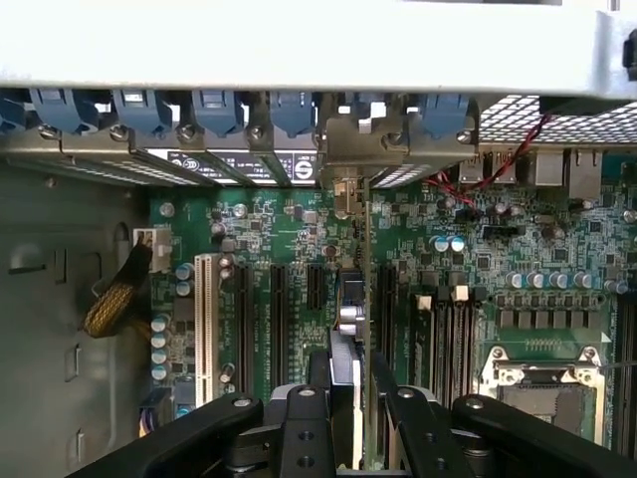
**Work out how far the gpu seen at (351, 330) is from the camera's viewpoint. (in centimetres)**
approx. 14.7 centimetres

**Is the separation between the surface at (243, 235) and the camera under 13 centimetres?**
no

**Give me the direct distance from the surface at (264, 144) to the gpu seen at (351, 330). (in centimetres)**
approx. 7.5 centimetres

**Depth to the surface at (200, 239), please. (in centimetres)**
approx. 22.6 centimetres

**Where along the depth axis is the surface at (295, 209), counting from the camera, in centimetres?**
approx. 22.5 centimetres

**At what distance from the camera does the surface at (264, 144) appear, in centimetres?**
approx. 11.5 centimetres

